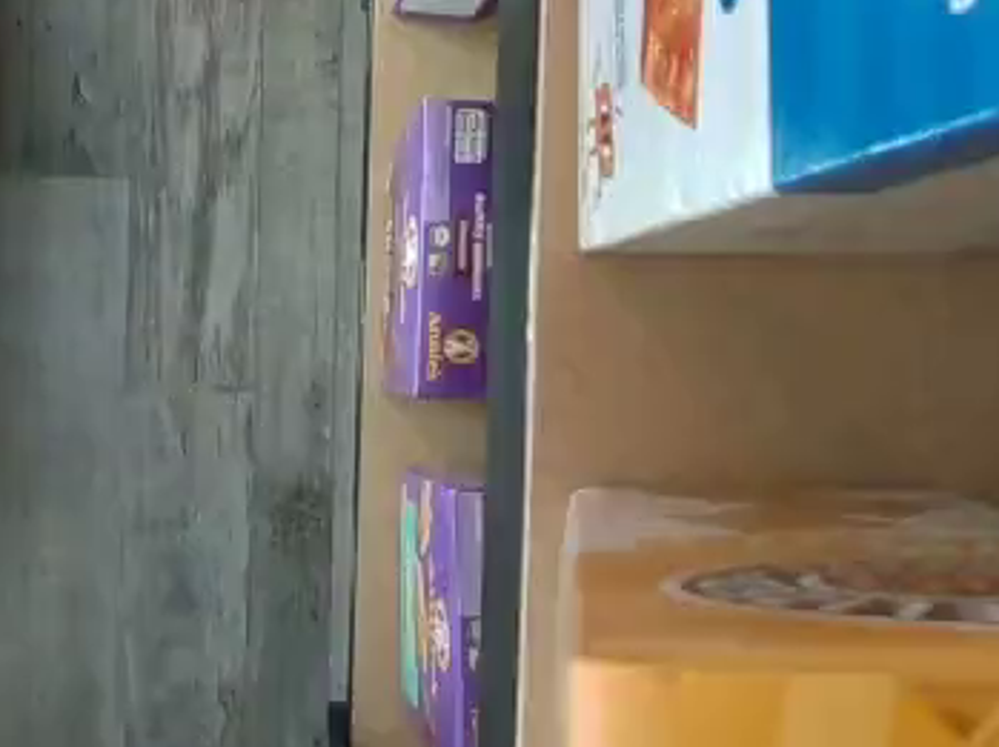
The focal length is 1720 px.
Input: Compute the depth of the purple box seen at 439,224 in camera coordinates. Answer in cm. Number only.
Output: 78.8
